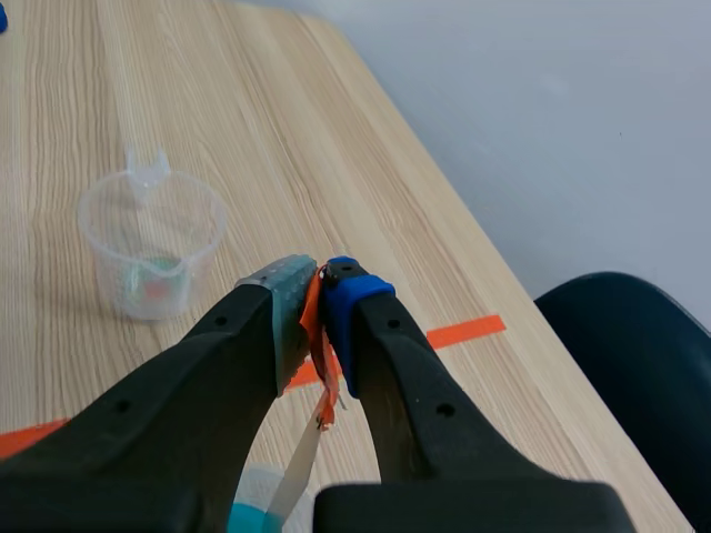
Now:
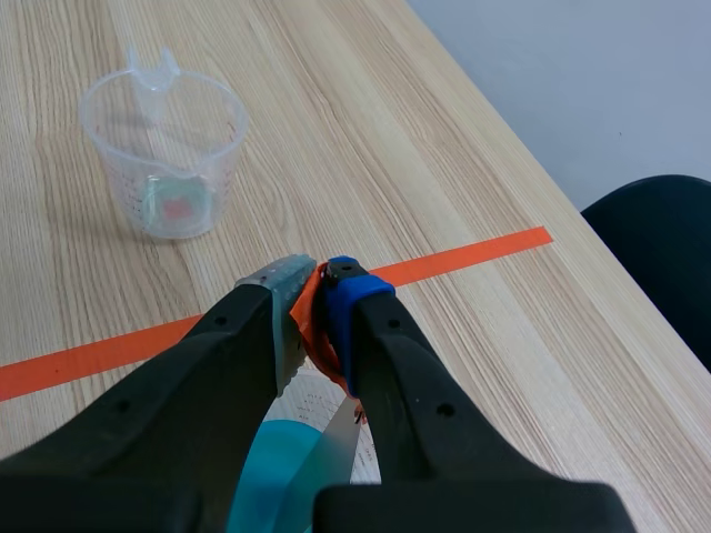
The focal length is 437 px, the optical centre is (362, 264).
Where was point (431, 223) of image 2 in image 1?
hidden
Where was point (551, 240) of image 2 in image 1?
[504, 328]
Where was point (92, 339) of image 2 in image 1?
[64, 415]
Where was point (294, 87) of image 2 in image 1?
[277, 174]
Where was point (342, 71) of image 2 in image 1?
[322, 161]
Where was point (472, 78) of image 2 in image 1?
[448, 160]
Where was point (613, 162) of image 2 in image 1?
[578, 242]
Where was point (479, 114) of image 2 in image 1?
[445, 205]
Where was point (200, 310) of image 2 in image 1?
hidden
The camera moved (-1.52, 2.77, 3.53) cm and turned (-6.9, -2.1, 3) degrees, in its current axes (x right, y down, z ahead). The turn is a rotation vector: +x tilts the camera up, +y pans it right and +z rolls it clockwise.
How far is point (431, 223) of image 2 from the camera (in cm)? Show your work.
Same point in image 1: hidden, so can't triangulate
Depth by eye ≈ 39.6 cm
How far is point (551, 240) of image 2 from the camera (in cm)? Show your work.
Same point in image 1: (504, 328)
Lens distortion: small
With the camera's turn undone = (504, 328) rotated by (6.9, 2.1, -3) degrees = (522, 267)
Parallax in x = 522 - 551 = -29 px
Pixels from centre = 522 - 362 = 160 px
Depth = (focal length · move right - pixels from centre · move ahead) / parallax = (437 · (-1.52) - 160 · 3.53) / (-29) = (-664.24 - 564.8) / (-29) = -1229.04 / (-29) = 42.4 cm
